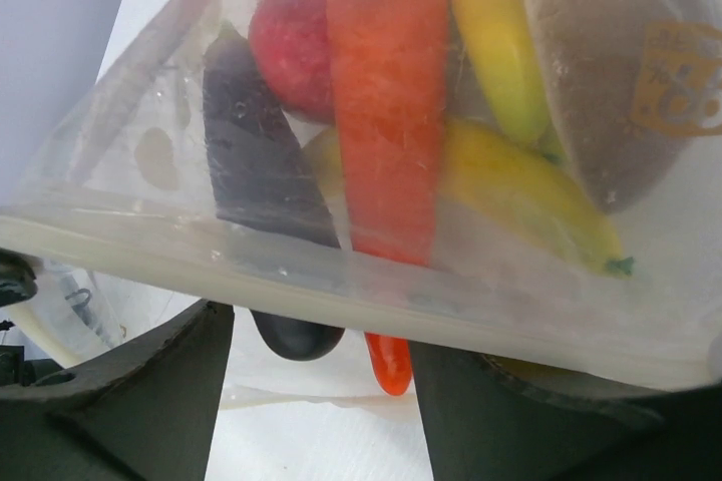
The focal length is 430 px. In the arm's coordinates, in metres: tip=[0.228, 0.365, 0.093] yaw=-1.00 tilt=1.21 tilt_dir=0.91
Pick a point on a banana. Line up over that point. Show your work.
Banana: at (506, 62)
Going straight down, the gripper lands at: (314, 292)
Offset right in the image ~ 0.060 m
Offset up in the image ~ 0.079 m
Image right, in the arm's axes = (cos(yaw), sin(yaw)) = (cos(-1.00), sin(-1.00)) = (0.540, -0.841)
Image up, in the arm's axes = (-sin(yaw), cos(yaw)) = (0.841, 0.540)
Move = offset right * image right + offset up * image up = 0.060 * (0.540, -0.841) + 0.079 * (0.841, 0.540) = (0.099, -0.008) m
Target = tip + move = (0.228, 0.365) + (0.099, -0.008) = (0.327, 0.357) m
Distance to move = sqrt(0.099**2 + (-0.008)**2) = 0.099 m
Already lined up (within 0.02 m)? 0.099 >= 0.02, so no
